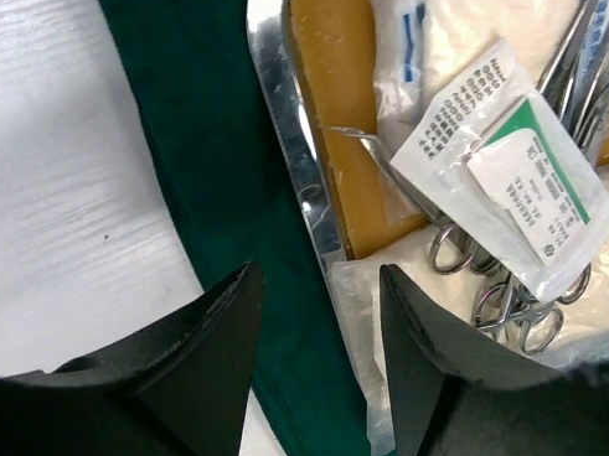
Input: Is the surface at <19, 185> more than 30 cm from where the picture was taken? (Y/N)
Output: N.
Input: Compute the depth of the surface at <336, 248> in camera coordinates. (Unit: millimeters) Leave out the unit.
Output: 196
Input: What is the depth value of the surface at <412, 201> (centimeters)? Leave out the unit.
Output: 20.0
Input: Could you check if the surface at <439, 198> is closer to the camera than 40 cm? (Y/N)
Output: Y.
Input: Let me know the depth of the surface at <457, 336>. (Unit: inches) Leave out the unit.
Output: 3.5
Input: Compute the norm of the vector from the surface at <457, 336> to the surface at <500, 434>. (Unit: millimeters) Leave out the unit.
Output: 41
